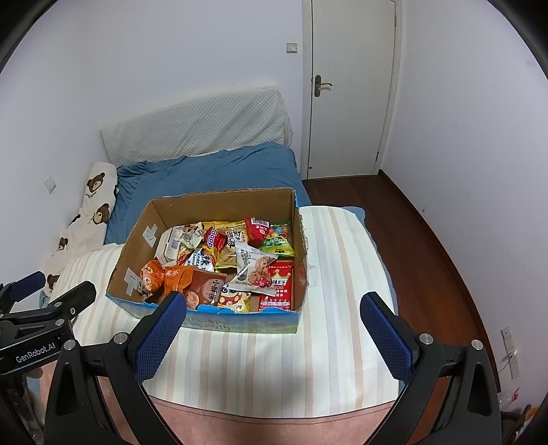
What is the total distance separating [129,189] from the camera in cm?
94.3

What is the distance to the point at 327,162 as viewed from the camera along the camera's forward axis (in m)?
1.530

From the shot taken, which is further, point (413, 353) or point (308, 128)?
point (308, 128)

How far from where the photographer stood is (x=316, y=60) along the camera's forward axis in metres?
0.889

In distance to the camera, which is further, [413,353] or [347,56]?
[347,56]

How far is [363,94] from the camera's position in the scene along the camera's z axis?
1114mm

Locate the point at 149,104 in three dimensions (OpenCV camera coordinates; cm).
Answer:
(-81.2, -77.0, 90.3)

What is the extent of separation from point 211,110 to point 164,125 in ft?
1.012

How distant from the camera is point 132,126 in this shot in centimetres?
94.8

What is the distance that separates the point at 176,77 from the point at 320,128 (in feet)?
3.216

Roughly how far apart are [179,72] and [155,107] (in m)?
0.261

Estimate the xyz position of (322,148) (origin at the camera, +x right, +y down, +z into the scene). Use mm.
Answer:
(280, -606, 1424)

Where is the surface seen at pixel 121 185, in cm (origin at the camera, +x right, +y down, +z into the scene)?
(-97.5, -28.7, 96.7)

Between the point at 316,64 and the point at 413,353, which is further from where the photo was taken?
the point at 316,64

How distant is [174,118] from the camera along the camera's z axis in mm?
998

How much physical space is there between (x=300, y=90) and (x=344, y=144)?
554 millimetres

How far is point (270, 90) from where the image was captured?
0.984 meters

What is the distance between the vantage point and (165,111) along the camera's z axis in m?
0.957

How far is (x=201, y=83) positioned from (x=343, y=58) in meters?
0.837

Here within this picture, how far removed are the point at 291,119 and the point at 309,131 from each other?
155mm

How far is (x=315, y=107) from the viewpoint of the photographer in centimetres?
114.8
